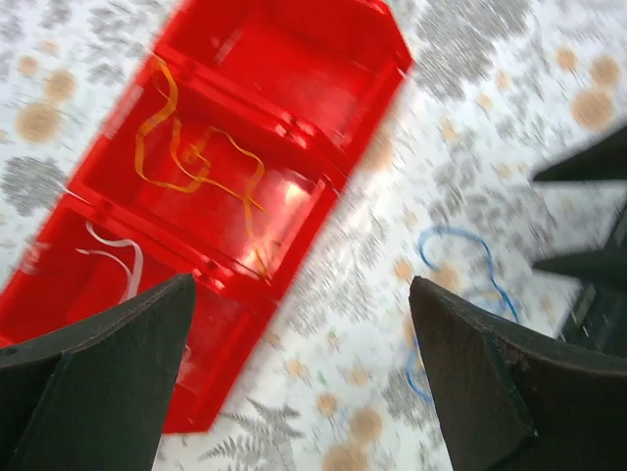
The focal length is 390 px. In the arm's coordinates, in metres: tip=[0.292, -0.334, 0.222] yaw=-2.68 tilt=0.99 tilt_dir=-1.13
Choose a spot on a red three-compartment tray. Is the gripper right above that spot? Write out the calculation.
Red three-compartment tray: at (292, 80)
Going straight down, the gripper lands at: (299, 284)
Offset right in the picture ≈ -0.008 m
Offset up in the picture ≈ 0.190 m
Picture right, in the arm's axes = (cos(yaw), sin(yaw)) = (cos(-2.68), sin(-2.68)) = (-0.895, -0.445)
Picture up, in the arm's axes = (-sin(yaw), cos(yaw)) = (0.445, -0.895)
Move = offset right * picture right + offset up * picture up = -0.008 * (-0.895, -0.445) + 0.190 * (0.445, -0.895) = (0.092, -0.166) m
Goal = tip + move = (0.292, -0.334) + (0.092, -0.166) = (0.384, -0.500) m
Distance to move = sqrt(0.092^2 + (-0.166)^2) = 0.190 m
Lined up (within 0.02 m)? 0.190 >= 0.02, so no
